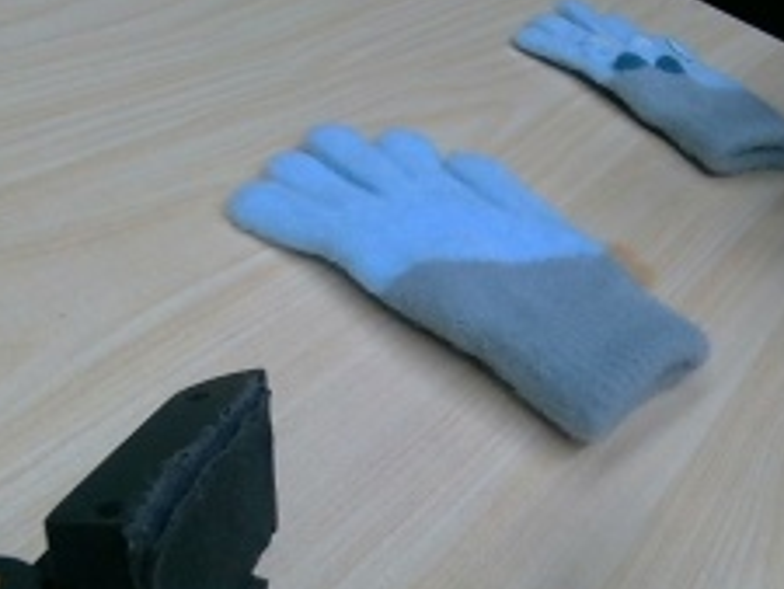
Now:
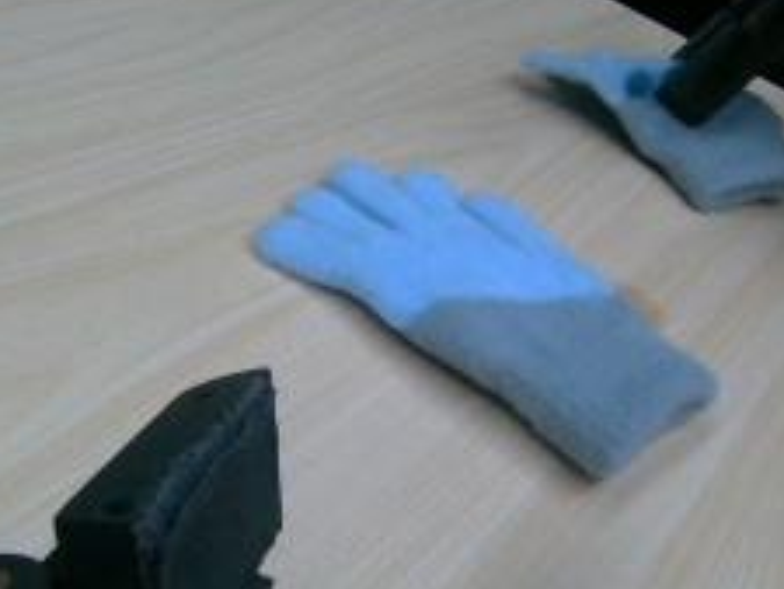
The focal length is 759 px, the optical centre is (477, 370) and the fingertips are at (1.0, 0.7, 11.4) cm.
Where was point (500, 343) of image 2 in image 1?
[480, 306]
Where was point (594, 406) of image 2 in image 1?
[578, 368]
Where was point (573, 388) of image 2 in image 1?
[556, 351]
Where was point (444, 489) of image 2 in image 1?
[423, 456]
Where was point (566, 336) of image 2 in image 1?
[551, 297]
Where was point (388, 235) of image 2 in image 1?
[367, 198]
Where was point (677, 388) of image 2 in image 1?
[667, 349]
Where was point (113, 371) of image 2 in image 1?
[81, 342]
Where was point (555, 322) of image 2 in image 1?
[540, 283]
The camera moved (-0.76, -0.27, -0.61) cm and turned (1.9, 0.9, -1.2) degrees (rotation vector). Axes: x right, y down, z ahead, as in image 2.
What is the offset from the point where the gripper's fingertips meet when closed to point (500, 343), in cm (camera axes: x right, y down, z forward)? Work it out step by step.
Match in image 1: (480, 306)
Lens distortion: small
Corrected for the turn = (480, 306) rotated by (-1.9, -0.9, 1.2) degrees = (469, 331)
Disparity in x = 469 - 500 = -31 px
Pixels from centre = 469 - 477 = -8 px
Depth = (focal length * move right - pixels from centre * move ahead) / disparity = (759 * (-0.76) - (-8) * (-0.61)) / (-31) = (-576.84 - 4.88) / (-31) = -581.72 / (-31) = 18.8 cm
Right of the camera = (x - centre x) * depth / focal length = (500 - 477) * 18.8 / 759 = 0.6 cm
Down from the camera = (y - centre y) * depth / focal length = (343 - 370) * 18.8 / 759 = -0.7 cm
Offset = (right, down, depth) - fingertips = (0.6, -0.7, 18.8) - (1.0, 0.7, 11.4) = (-0.4, -1.4, 7.4) cm
Between the fingers? no
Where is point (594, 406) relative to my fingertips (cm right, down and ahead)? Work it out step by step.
Match in image 1: (578, 368)
Lens distortion: small
Corrected for the turn = (578, 368) rotated by (-1.9, -0.9, 1.2) degrees = (566, 395)
Disparity in x = 566 - 594 = -28 px
Pixels from centre = 566 - 477 = 89 px
Depth = (focal length * move right - pixels from centre * move ahead) / disparity = (759 * (-0.76) - 89 * (-0.61)) / (-28) = (-576.84 - (-54.29)) / (-28) = -522.55 / (-28) = 18.7 cm
Right of the camera = (x - centre x) * depth / focal length = (594 - 477) * 18.7 / 759 = 2.9 cm
Down from the camera = (y - centre y) * depth / focal length = (406 - 370) * 18.7 / 759 = 0.9 cm
Offset = (right, down, depth) - fingertips = (2.9, 0.9, 18.7) - (1.0, 0.7, 11.4) = (1.9, 0.2, 7.3) cm
Between the fingers? no
